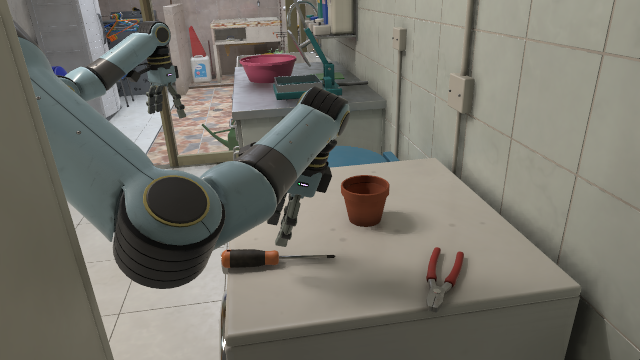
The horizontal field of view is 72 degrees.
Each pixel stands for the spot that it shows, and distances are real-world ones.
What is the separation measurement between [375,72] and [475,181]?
919 mm

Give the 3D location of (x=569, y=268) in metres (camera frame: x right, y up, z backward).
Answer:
(0.445, -0.158, -0.790)

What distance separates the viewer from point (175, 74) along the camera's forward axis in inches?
49.83

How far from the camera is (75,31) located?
444.1 cm

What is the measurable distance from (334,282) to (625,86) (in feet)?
1.73

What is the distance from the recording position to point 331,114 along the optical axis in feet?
2.09

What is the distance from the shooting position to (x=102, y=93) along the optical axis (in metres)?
1.11

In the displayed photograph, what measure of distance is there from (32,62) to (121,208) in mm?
196

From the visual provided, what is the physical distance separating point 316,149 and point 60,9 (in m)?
4.82

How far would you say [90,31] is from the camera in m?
4.54

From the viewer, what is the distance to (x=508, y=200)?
0.96 meters

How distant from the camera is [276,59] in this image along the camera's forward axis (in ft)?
7.59

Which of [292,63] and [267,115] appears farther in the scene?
[292,63]

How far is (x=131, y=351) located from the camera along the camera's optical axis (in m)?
1.76

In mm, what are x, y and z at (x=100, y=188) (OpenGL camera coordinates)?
(-199, -8, -403)

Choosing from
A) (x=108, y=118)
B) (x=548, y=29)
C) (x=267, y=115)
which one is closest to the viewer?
(x=548, y=29)

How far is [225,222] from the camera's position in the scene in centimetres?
44.0

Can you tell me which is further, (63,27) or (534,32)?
(63,27)

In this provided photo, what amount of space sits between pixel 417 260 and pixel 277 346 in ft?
0.96

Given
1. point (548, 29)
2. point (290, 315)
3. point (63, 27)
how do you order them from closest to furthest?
point (290, 315)
point (548, 29)
point (63, 27)

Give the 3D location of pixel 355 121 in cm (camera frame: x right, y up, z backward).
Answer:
(14.3, 23.5, -178.1)

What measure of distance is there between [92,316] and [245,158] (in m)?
0.22

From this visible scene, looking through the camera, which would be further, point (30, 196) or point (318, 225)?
point (318, 225)
